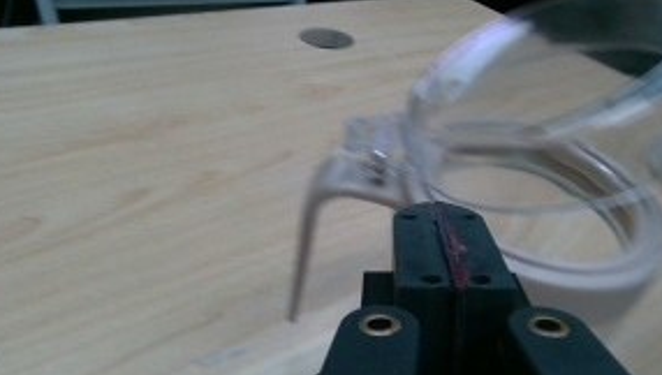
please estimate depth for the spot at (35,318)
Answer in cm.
Its depth is about 20.5 cm.
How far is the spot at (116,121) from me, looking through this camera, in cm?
The camera is 32.4 cm from the spot at (116,121).
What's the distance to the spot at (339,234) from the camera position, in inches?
The spot at (339,234) sits about 10.1 in away.
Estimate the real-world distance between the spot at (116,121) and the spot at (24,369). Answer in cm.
approx 17.3 cm
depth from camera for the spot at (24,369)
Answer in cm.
That's 18.7 cm.
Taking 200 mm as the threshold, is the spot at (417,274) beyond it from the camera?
No.
